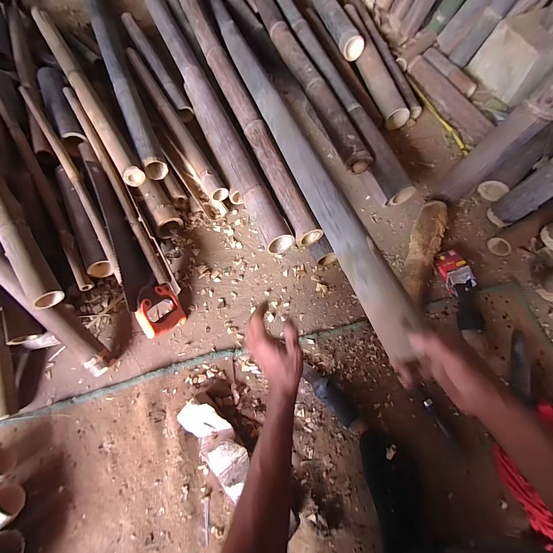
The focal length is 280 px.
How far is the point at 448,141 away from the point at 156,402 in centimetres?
109.1

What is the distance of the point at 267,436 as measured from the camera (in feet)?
1.333

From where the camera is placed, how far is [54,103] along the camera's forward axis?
823 millimetres

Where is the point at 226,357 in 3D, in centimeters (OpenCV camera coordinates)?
(-11.6, 19.0, 64.6)

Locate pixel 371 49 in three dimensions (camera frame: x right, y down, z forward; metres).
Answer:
(0.324, -0.774, 0.937)

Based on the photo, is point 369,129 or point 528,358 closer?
point 528,358

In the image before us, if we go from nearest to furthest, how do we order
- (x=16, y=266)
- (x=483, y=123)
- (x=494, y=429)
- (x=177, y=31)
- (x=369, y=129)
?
(x=494, y=429) → (x=16, y=266) → (x=369, y=129) → (x=483, y=123) → (x=177, y=31)

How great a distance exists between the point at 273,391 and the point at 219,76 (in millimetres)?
927

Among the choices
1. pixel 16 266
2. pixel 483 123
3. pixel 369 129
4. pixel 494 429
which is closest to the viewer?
pixel 494 429

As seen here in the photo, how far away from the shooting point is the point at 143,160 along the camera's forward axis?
705 millimetres

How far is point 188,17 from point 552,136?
1197 mm

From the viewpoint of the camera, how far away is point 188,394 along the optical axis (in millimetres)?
612

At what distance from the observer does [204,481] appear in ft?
1.822

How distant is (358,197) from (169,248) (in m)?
0.559

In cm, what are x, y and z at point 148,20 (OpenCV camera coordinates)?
(-53.1, -105.9, 114.1)

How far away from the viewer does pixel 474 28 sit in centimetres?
85.9

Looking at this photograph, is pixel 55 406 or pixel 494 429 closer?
pixel 494 429

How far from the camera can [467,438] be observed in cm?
56.2

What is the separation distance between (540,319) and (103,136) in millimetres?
1191

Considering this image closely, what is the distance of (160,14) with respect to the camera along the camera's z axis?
3.213 feet

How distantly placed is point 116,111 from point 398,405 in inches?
44.48

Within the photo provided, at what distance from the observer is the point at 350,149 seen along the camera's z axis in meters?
0.683

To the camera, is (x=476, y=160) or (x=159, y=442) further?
(x=476, y=160)
